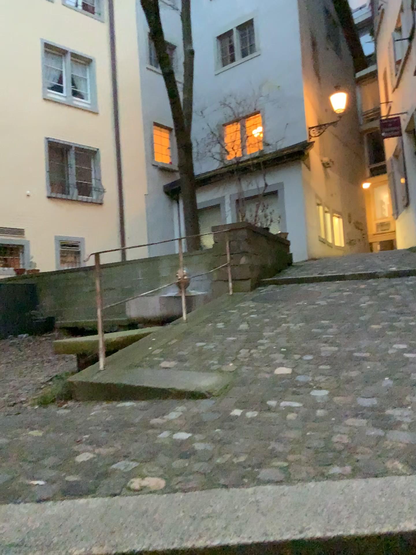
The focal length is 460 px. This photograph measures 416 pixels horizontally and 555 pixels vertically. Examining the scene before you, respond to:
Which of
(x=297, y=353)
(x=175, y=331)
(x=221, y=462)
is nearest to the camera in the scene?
(x=221, y=462)

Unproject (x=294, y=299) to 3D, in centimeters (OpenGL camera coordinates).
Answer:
(88, -28, -461)

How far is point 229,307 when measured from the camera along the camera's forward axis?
4.61 metres

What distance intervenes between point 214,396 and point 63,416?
0.83 m

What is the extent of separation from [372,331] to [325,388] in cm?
105

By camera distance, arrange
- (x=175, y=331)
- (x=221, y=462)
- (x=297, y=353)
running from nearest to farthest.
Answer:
1. (x=221, y=462)
2. (x=297, y=353)
3. (x=175, y=331)

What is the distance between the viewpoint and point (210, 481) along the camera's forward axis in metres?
1.61

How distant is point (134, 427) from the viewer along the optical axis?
2.21m

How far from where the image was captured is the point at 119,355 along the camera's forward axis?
3.46m

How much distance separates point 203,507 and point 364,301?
10.3 feet

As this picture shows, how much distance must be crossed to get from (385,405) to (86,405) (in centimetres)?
161

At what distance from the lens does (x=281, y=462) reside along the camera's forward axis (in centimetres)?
173

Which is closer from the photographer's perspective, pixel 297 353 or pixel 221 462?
pixel 221 462

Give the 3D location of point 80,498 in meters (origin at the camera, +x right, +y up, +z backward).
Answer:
(-0.43, -0.77, -1.55)

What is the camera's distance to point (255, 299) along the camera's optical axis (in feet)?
15.9

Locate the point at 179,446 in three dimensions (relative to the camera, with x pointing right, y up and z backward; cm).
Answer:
(-11, -74, -193)

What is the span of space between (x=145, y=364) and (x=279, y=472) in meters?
1.66

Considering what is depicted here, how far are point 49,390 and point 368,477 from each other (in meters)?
2.13

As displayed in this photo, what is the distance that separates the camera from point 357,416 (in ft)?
6.85

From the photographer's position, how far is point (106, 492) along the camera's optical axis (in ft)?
5.21

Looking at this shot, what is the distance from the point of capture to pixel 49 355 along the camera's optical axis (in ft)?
15.3
